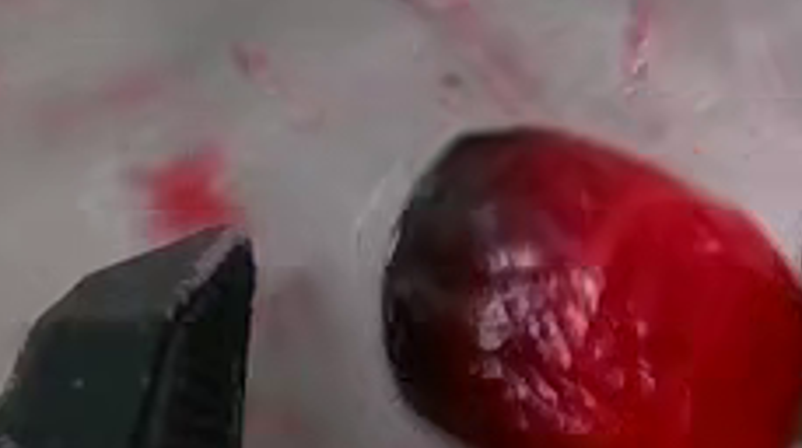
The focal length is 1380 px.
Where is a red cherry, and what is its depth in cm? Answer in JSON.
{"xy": [597, 327], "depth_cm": 9.4}
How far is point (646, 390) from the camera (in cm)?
9.4
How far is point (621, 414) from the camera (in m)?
0.094
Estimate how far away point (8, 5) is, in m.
0.108
